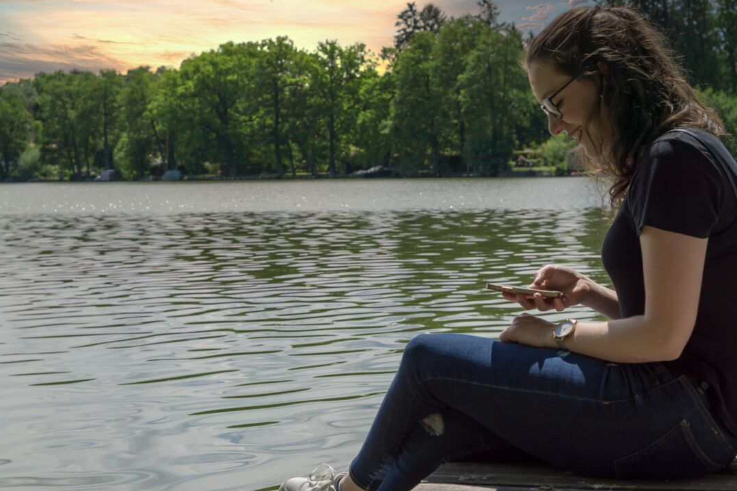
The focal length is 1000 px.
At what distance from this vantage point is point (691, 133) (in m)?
2.83

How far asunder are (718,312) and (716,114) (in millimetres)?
745

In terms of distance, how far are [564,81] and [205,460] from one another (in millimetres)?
3798

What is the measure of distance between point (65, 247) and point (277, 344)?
13.6 meters

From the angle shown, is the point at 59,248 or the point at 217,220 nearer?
the point at 59,248

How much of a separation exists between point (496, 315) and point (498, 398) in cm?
781

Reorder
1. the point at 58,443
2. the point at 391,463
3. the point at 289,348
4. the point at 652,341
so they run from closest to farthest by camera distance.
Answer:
1. the point at 652,341
2. the point at 391,463
3. the point at 58,443
4. the point at 289,348

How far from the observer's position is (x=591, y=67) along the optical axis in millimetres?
3088

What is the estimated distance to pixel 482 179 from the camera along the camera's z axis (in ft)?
242

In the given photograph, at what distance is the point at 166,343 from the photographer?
32.4 feet

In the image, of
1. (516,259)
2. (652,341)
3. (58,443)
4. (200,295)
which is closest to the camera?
(652,341)

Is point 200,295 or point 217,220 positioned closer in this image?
point 200,295

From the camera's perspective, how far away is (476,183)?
6367 cm

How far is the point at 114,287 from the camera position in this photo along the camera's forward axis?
14.4 m

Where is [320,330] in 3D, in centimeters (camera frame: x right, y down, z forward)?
(-49, 89, 1037)

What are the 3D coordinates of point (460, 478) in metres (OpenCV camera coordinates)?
(0.31, 0.77, 3.30)

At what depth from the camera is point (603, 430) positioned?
305 centimetres

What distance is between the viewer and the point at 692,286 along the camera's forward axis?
2.80 m

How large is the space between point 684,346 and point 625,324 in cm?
21

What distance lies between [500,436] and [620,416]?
1.63ft

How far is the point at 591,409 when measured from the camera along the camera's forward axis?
9.90ft

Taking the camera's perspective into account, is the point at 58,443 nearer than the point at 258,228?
Yes

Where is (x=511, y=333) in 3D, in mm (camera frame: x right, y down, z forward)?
(466, 288, 3250)
